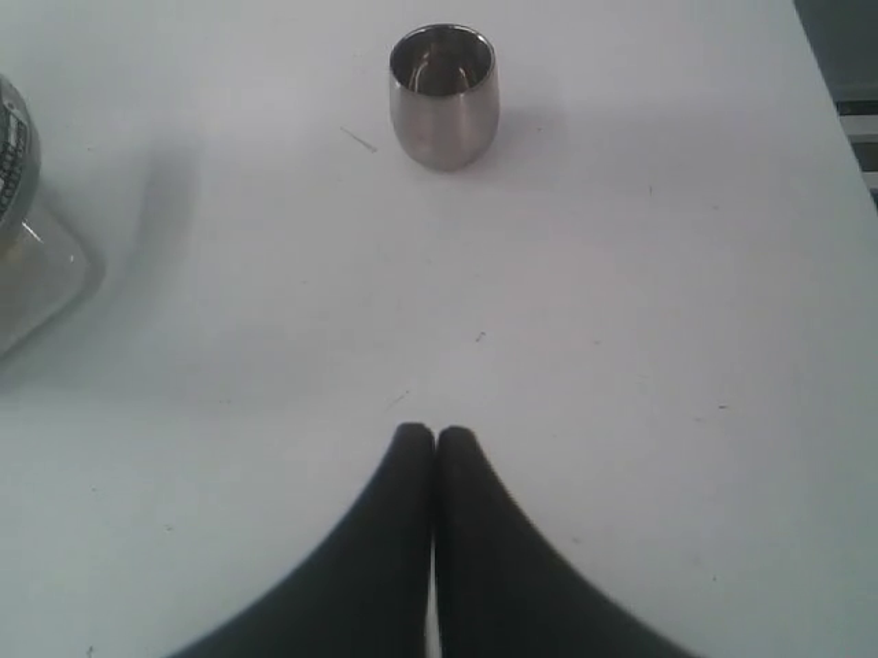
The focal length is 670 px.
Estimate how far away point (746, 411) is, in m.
0.37
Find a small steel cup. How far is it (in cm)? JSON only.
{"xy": [443, 65], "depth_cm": 45.9}
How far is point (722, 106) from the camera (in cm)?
48.2
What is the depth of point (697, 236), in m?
0.43
